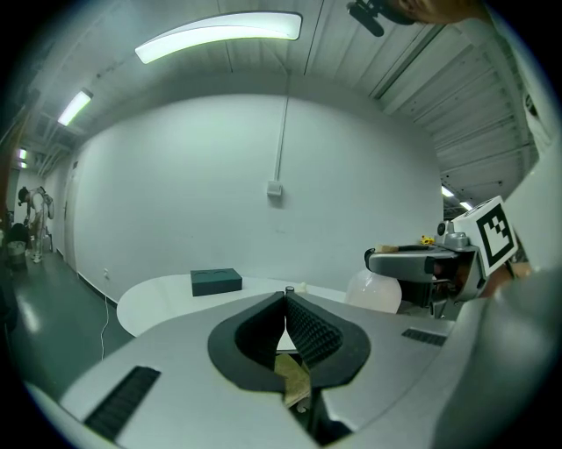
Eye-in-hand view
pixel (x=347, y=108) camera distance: 0.894 m
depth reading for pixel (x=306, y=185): 0.861 m
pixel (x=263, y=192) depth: 0.844 m
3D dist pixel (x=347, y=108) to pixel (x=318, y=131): 0.460 m
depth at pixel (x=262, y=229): 0.843 m
